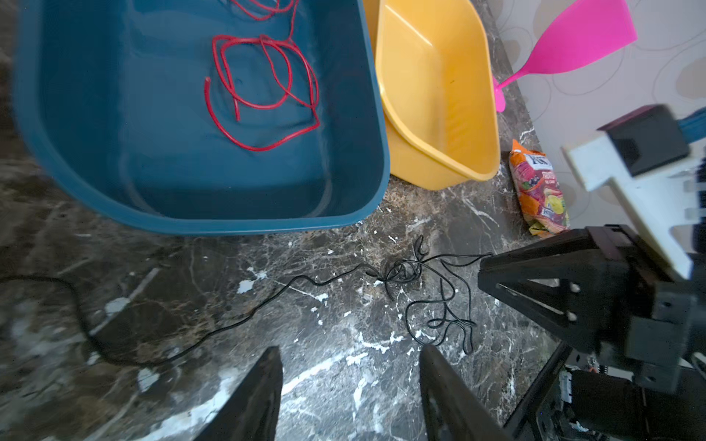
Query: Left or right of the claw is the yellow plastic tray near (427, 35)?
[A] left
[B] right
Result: B
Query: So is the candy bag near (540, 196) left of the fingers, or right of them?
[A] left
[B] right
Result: B
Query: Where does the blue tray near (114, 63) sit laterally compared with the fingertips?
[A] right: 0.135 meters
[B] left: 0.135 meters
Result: B
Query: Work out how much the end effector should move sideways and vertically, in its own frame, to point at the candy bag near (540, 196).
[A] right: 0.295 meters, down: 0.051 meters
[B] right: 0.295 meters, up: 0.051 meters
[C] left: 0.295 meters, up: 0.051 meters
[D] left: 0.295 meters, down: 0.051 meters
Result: A
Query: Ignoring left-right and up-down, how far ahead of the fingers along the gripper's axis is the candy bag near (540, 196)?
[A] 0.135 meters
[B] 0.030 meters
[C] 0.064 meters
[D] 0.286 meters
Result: D
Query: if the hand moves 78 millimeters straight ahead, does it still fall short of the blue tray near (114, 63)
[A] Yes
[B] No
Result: A
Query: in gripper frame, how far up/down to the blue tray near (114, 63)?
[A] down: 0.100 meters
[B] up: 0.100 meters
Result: B
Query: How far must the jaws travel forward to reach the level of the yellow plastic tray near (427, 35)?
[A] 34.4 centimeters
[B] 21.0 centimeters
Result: A
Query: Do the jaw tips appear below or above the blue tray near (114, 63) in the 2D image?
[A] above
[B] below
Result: B
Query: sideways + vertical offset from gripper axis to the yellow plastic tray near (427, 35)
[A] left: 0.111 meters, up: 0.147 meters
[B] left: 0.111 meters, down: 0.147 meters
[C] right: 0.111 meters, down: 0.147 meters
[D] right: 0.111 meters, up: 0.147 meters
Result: D
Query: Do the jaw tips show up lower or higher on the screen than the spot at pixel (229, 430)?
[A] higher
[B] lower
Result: A
